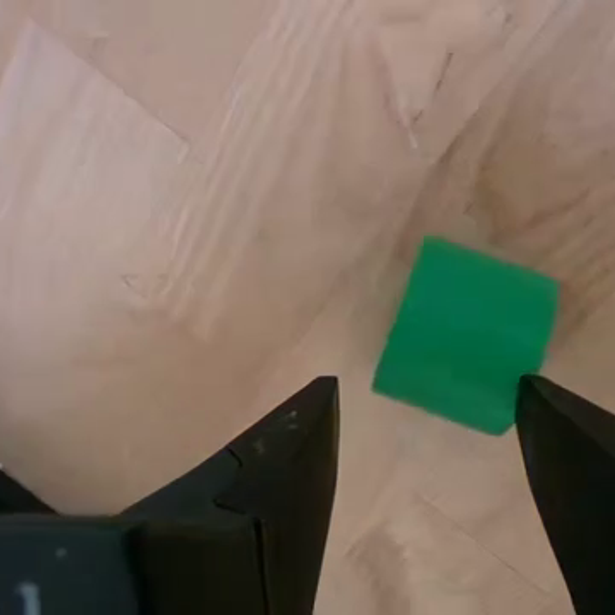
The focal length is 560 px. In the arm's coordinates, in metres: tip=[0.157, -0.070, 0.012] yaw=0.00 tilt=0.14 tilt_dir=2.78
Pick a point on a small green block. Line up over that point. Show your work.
Small green block: at (467, 333)
Where the gripper would land: (426, 398)
Offset right in the image ~ 0.008 m
Offset up in the image ~ 0.015 m
Image right, in the arm's axes = (cos(yaw), sin(yaw)) = (cos(0.00), sin(0.00)) = (1.000, 0.000)
Image up, in the arm's axes = (-sin(yaw), cos(yaw)) = (0.000, 1.000)
Move = offset right * image right + offset up * image up = 0.008 * (1.000, 0.000) + 0.015 * (0.000, 1.000) = (0.008, 0.015) m
Target = tip + move = (0.157, -0.070) + (0.008, 0.015) = (0.165, -0.055) m
Distance to move = sqrt(0.008**2 + 0.015**2) = 0.017 m
Lined up to begin with (within 0.02 m)? 0.017 < 0.02, so yes
